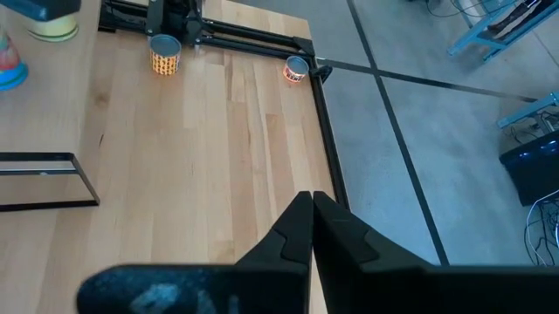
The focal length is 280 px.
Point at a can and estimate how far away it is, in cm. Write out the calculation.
Location: (163, 43)
Edges: (165, 35), (165, 74)
Size in the image = 74 − 35 = 39 px
Physical size ≈ 8.3 cm
Depth = focal length × physical size ÷ size in the image = 280 × 8.3 ÷ 39 = 59.6 cm
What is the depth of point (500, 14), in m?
2.804
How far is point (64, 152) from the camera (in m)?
0.328
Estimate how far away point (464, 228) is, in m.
1.961
